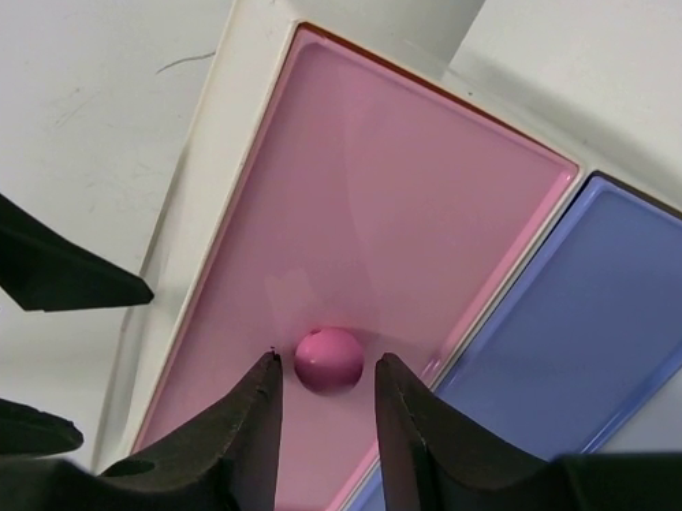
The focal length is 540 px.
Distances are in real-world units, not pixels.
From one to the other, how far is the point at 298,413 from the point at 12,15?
431 millimetres

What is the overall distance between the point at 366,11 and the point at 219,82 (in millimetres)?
279

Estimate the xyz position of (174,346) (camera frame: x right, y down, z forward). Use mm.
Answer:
(-44, 24, 139)

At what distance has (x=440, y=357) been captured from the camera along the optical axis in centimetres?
15.9

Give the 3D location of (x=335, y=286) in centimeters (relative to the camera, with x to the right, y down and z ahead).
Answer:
(-0.1, 0.8, 13.9)

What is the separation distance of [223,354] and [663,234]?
12.5cm

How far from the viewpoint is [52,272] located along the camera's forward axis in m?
0.237

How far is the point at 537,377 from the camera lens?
0.170 metres

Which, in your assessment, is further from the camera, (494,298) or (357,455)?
(357,455)

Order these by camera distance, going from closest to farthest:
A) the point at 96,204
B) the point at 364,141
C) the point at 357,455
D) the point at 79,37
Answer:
the point at 364,141 < the point at 357,455 < the point at 79,37 < the point at 96,204

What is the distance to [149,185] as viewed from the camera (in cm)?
50.8

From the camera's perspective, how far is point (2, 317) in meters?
0.557

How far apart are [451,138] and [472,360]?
0.228 feet

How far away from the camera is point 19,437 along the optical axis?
0.187 metres

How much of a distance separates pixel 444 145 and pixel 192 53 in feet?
1.294

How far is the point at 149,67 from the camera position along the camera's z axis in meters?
0.460

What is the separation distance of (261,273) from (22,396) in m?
0.616

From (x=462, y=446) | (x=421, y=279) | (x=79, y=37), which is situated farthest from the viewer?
(x=79, y=37)

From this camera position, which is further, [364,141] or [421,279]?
[421,279]

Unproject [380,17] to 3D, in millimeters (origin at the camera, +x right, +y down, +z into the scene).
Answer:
(33, -197, 454)

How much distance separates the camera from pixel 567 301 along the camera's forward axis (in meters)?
0.154

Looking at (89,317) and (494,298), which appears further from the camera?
(89,317)

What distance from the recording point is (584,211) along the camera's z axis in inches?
5.39
